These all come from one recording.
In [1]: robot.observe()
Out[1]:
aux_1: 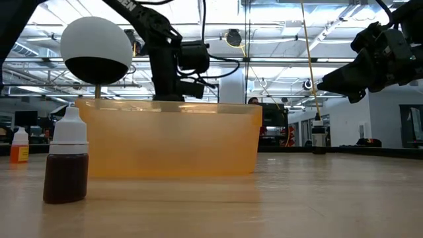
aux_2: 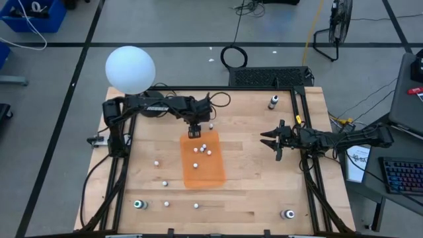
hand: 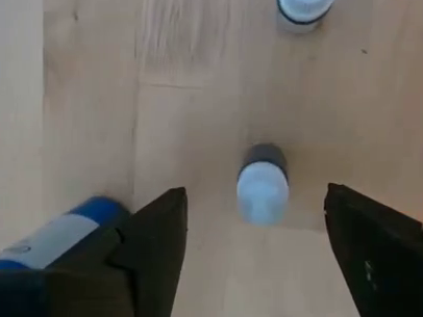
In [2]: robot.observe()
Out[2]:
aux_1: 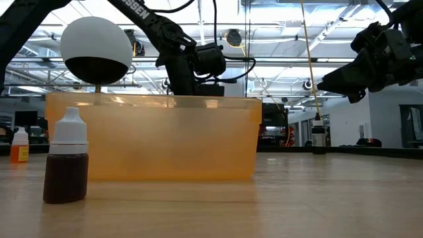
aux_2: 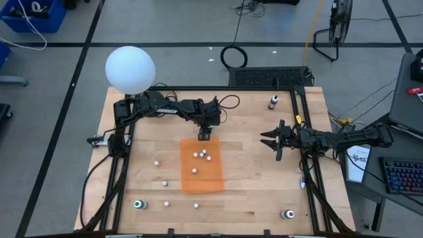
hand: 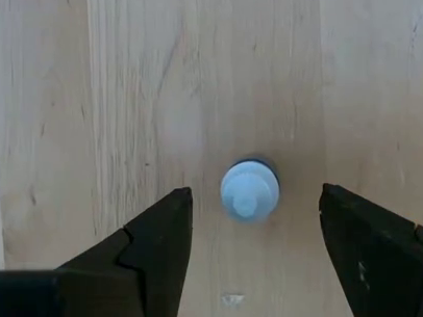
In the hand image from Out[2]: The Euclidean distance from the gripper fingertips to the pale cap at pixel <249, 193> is 2.1 cm.
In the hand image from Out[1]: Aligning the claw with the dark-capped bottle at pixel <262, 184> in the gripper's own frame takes 0.3 cm to the right and 0.4 cm up.
